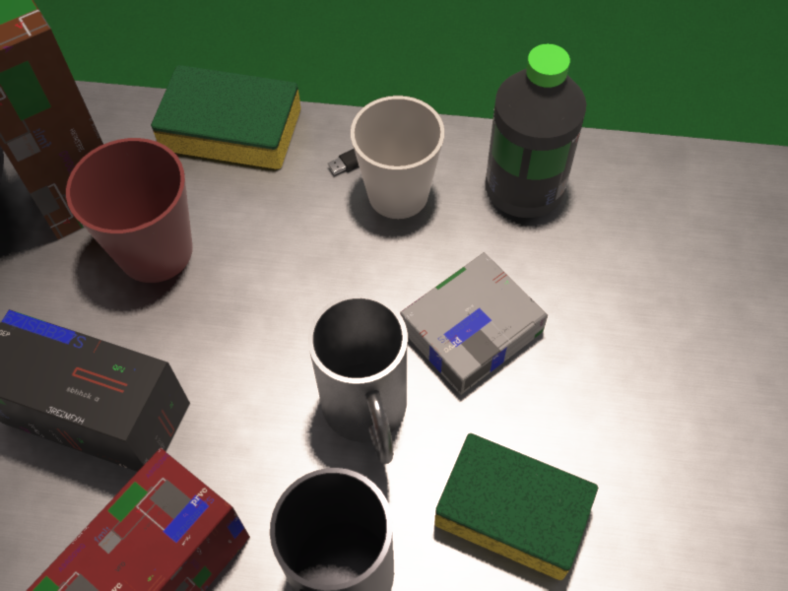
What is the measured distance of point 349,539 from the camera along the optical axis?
63.7cm

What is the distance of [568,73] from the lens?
6.762ft

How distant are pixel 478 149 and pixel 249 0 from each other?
155.4 centimetres

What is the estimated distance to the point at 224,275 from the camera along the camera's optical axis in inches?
29.51

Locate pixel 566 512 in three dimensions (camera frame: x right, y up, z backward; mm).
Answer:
(117, -147, -612)

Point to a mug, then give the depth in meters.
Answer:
[356,353], 0.686 meters

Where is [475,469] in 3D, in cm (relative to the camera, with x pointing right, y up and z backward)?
(5.6, -12.0, -62.8)

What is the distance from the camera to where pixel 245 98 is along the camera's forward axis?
2.619 feet

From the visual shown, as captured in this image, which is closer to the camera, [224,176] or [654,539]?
[654,539]

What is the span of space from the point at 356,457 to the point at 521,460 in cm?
12.4

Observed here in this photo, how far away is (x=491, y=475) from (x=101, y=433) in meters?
0.26

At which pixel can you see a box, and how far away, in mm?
(473,322), 692 mm

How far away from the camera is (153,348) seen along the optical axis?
2.353ft

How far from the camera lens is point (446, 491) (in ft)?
2.04

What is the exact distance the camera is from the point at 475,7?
2168 millimetres

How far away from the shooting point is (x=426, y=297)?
2.307 ft

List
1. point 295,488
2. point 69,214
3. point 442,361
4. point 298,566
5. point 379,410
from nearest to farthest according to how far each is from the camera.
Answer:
point 295,488 < point 379,410 < point 298,566 < point 442,361 < point 69,214

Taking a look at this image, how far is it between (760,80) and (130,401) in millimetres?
1834

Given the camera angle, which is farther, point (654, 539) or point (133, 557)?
point (654, 539)
